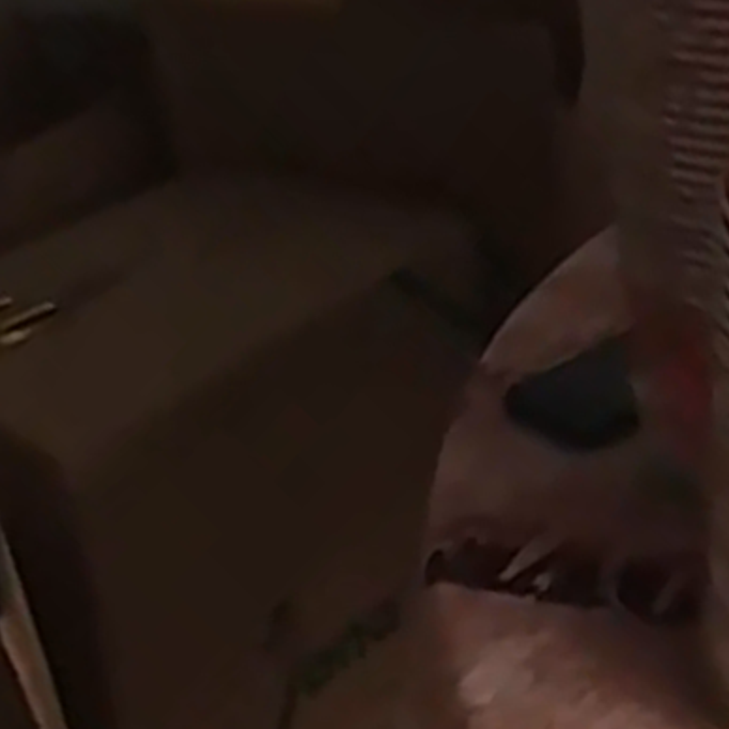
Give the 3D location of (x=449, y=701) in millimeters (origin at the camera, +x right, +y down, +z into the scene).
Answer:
(39, 153, 668)

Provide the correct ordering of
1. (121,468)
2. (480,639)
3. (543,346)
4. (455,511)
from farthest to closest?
(121,468), (543,346), (455,511), (480,639)

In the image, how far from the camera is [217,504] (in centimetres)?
145.5

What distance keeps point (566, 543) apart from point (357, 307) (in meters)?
0.746

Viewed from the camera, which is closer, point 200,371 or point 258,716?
point 200,371

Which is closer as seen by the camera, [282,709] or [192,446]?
[192,446]

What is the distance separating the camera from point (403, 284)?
1.495 meters

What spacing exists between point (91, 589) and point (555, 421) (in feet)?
2.265

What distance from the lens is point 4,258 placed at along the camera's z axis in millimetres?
1510

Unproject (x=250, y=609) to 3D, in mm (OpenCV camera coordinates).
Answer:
(-115, 251, 1522)

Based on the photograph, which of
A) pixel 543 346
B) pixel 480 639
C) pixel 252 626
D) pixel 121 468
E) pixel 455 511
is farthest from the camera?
pixel 252 626

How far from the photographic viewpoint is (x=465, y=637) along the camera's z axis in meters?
0.699

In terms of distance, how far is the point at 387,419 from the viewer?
1.533 meters

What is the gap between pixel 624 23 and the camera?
715mm

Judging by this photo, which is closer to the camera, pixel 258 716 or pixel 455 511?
pixel 455 511

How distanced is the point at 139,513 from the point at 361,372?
263mm

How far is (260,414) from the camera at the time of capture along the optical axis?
1449 mm

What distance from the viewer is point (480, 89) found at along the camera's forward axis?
1.724m

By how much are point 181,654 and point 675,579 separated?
87.9cm

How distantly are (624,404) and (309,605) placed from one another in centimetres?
77.9

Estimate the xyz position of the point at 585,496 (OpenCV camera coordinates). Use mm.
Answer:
(117, 70, 776)

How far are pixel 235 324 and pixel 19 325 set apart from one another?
0.203 meters

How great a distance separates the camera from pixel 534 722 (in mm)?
641
